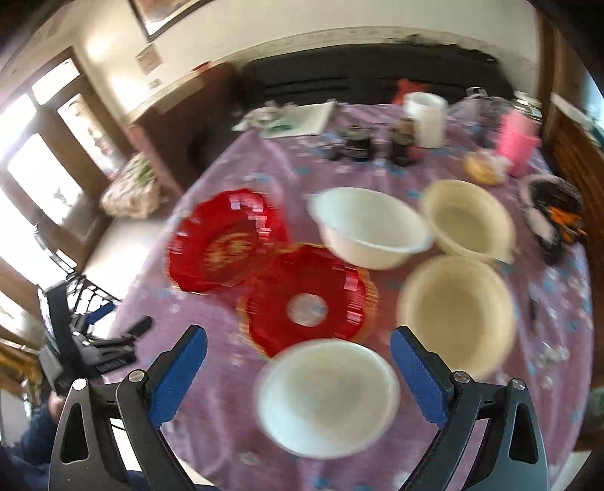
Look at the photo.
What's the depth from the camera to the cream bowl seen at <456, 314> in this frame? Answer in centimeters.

Roughly 23.5cm.

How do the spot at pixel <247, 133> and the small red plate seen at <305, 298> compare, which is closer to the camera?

Should be the small red plate seen at <305, 298>.

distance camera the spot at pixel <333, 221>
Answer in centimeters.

Around 28.0cm.

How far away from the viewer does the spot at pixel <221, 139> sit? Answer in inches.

It's about 48.9in away.

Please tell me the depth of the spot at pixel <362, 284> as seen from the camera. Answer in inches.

Estimated at 10.5in.

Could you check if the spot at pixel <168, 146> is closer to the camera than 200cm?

yes

